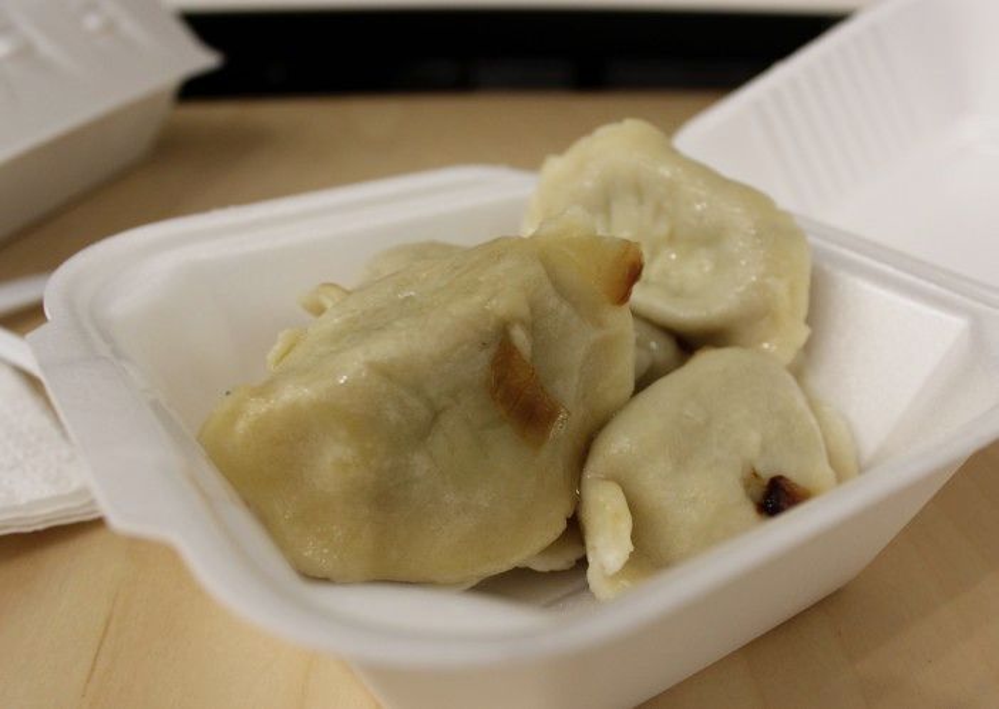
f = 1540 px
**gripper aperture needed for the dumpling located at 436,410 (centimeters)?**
4.8

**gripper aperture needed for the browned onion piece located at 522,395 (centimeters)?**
0.7

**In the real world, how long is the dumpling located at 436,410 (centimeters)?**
6.8

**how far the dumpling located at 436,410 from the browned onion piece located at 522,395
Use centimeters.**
1.4

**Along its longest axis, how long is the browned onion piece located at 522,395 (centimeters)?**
1.6

